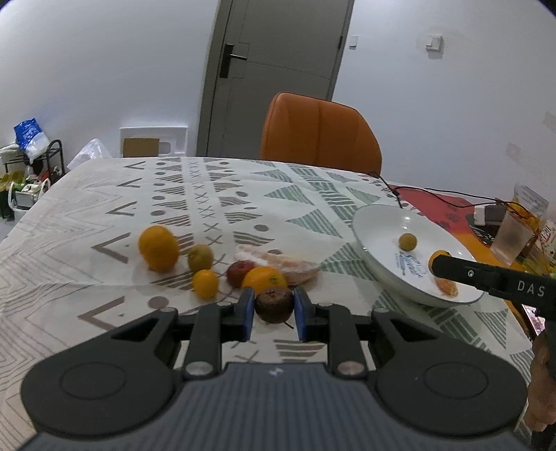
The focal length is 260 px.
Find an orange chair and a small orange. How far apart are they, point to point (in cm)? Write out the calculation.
Orange chair: pixel (320, 130), depth ~ 81.6 cm
Small orange: pixel (205, 284), depth ~ 20.5 cm
Gap in the image plane ~ 43.7 cm
Depth gap = 81.6 - 20.5 = 61.1 cm
Distance = sqrt(gap in the image plane**2 + depth gap**2) = sqrt(43.7**2 + 61.1**2) = 75.1 cm
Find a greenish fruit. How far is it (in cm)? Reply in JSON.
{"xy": [201, 257], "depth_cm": 22.7}
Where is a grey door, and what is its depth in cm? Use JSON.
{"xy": [278, 69], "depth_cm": 142.1}
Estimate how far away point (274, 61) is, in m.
1.381
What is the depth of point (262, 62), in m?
1.367
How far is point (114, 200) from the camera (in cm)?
30.4
